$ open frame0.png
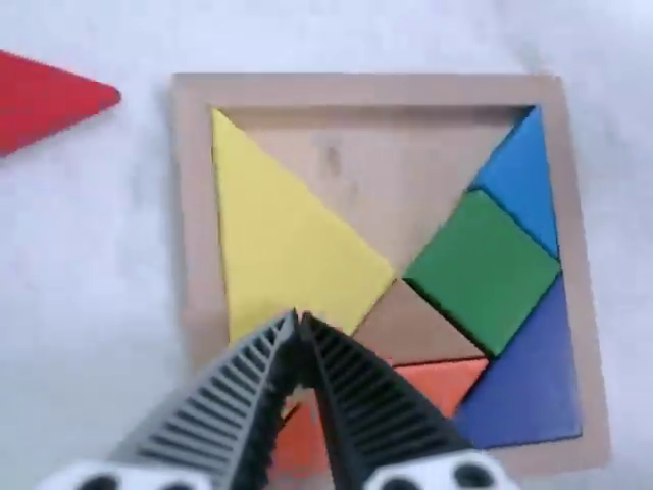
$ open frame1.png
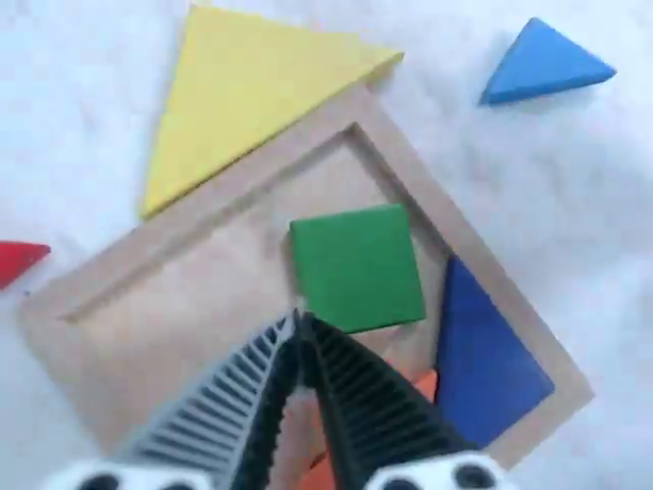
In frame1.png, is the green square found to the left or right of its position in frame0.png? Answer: Left
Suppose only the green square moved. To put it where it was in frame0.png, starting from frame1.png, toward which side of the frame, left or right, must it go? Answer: Right
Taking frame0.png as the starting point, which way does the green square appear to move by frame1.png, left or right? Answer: Left
